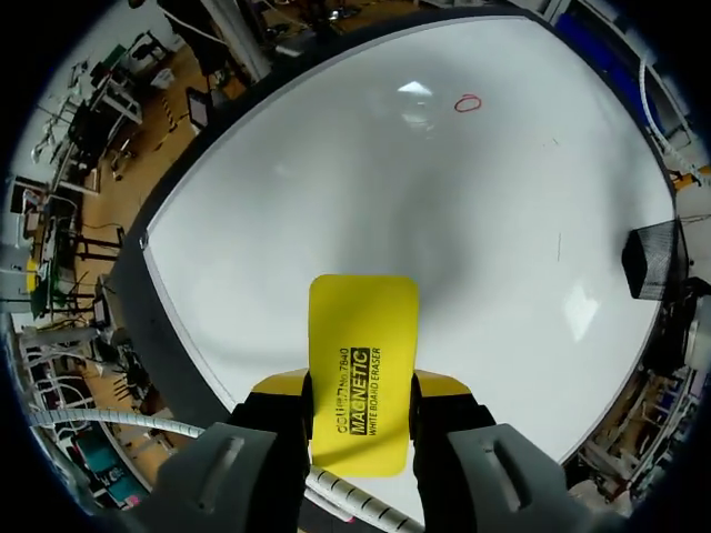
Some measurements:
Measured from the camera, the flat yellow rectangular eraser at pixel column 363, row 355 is 9cm away.
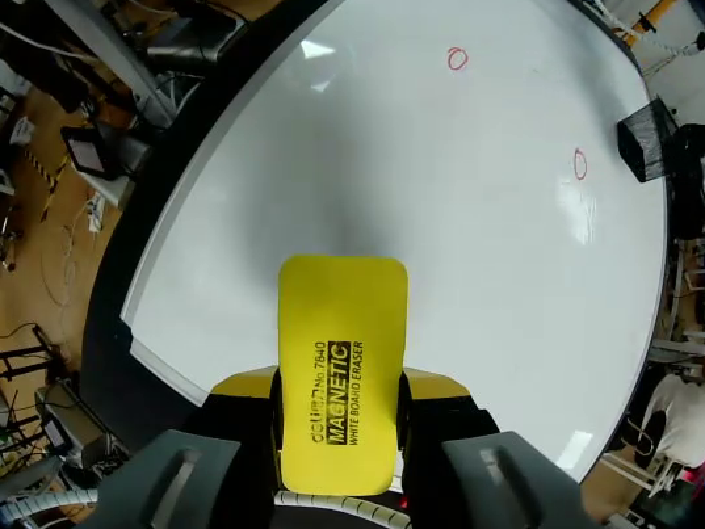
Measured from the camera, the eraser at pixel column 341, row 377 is 9cm away.
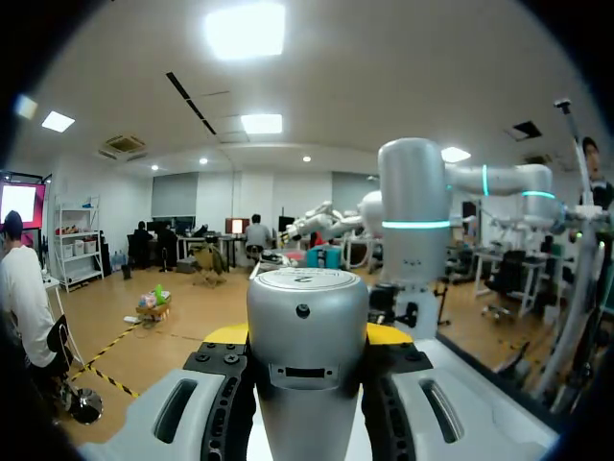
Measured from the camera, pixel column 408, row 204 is 23cm away.
